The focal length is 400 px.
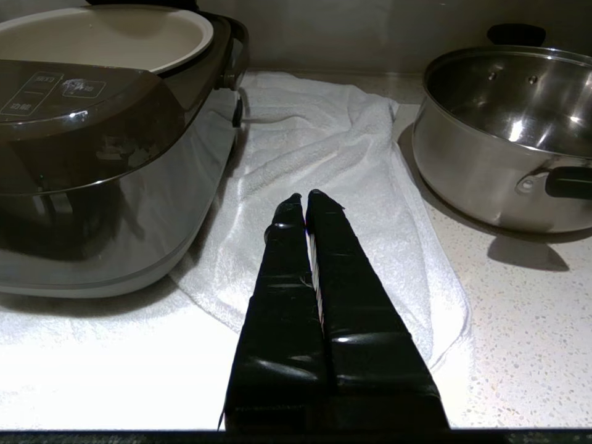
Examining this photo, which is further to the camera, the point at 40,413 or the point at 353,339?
the point at 40,413

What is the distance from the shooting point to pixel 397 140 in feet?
1.71

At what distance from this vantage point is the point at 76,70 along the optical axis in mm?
245

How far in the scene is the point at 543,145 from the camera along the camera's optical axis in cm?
48.6

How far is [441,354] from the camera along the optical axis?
1.077 ft

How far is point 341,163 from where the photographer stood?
492 mm

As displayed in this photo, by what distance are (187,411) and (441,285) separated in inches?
9.77

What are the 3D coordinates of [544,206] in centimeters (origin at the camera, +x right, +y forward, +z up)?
(23.2, 37.9, 1.4)

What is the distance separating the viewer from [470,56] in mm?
494

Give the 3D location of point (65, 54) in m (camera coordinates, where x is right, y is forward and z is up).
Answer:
(-0.270, 0.448, 0.196)

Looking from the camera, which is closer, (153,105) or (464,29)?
(153,105)

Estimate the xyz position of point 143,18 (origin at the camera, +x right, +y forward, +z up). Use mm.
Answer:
(-179, 455, 238)

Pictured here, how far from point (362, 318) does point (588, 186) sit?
0.30 meters

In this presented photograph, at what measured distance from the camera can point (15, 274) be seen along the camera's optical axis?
0.28 metres

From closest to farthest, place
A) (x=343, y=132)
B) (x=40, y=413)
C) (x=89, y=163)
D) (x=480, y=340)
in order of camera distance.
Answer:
(x=89, y=163) < (x=40, y=413) < (x=480, y=340) < (x=343, y=132)

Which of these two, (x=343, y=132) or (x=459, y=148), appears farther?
(x=343, y=132)

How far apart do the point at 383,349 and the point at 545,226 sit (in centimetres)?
39.8

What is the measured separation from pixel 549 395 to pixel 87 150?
37.4 cm

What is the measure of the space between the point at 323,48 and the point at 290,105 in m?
0.14

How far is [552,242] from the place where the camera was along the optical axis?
0.42 m

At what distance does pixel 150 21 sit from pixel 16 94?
10.87 inches

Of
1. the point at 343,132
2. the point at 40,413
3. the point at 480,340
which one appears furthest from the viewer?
the point at 343,132

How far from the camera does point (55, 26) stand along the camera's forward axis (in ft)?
1.42
